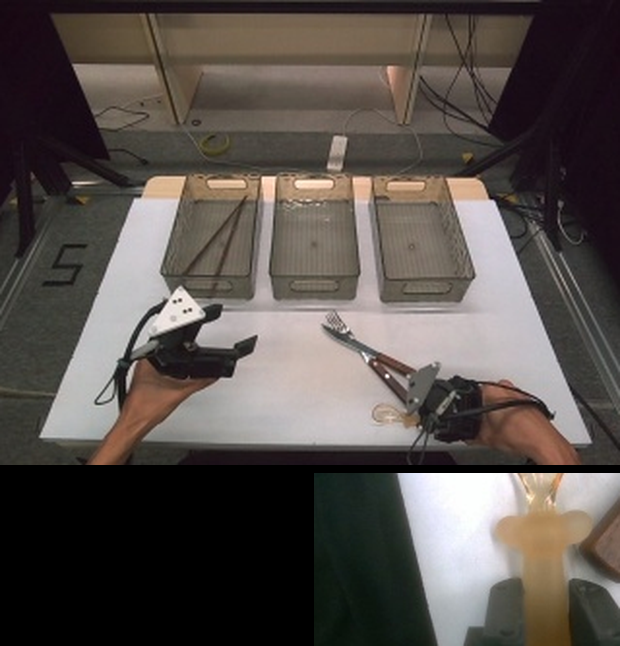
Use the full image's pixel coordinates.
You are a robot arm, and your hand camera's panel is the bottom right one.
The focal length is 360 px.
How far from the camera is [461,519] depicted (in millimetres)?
110

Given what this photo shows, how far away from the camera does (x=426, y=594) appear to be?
0.111 meters

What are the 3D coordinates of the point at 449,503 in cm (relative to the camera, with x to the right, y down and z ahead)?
(-0.5, -1.7, 11.0)

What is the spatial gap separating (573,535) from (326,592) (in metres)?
0.136

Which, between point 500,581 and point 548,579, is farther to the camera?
point 500,581

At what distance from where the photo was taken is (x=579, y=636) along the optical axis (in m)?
0.077

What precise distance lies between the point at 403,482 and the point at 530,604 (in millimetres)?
54

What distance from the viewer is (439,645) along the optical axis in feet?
0.368

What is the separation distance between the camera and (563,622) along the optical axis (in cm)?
8.3

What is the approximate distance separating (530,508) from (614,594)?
4.2 cm

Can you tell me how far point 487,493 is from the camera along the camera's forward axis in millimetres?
110

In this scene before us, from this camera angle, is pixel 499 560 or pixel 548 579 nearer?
pixel 548 579

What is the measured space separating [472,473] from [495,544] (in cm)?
2.2

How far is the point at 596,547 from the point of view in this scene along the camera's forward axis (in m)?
0.096

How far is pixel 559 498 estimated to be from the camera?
9.9 centimetres

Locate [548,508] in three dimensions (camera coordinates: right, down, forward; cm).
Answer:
(2.1, -1.3, 9.1)

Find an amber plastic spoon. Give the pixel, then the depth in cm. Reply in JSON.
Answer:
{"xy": [540, 510], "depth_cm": 9.0}
